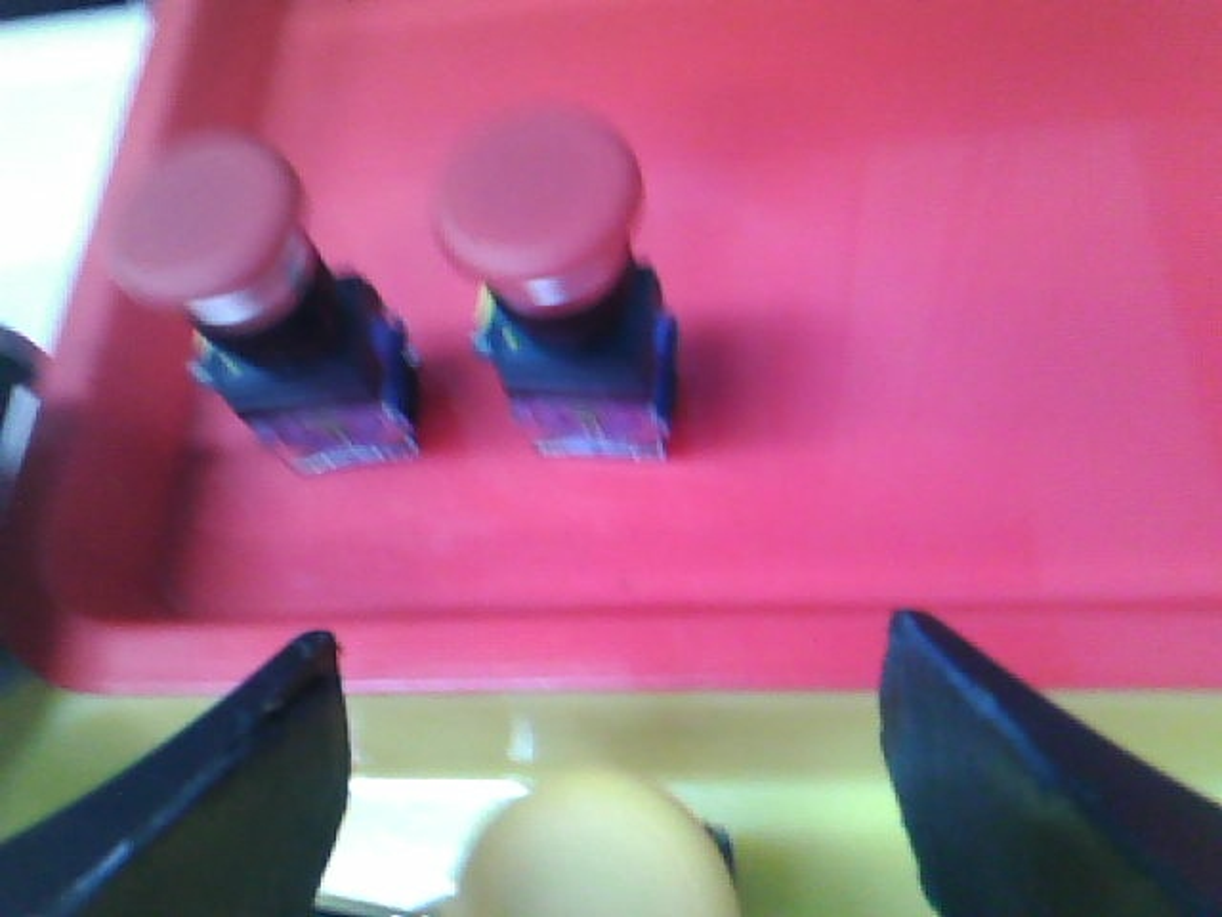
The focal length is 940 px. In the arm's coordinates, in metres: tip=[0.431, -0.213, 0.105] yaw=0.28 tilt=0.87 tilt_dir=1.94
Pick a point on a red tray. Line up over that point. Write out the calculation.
Red tray: pixel (930, 237)
Where the gripper would land: (677, 797)
Gap right in the picture ≈ 0.074 m
Gap up in the picture ≈ 0.138 m
Picture right, in the arm's axes = (cos(yaw), sin(yaw)) = (cos(0.28), sin(0.28)) = (0.961, 0.276)
Picture up, in the arm's axes = (-sin(yaw), cos(yaw)) = (-0.276, 0.961)
Move = gap right × picture right + gap up × picture up = 0.074 × (0.961, 0.276) + 0.138 × (-0.276, 0.961) = (0.033, 0.153) m
Goal = tip + move = (0.431, -0.213) + (0.033, 0.153) = (0.464, -0.060) m
Length of the move = √(0.033² + 0.153²) = 0.157 m
Lined up to begin with (within 0.02 m)? 0.157 ≥ 0.02, so no
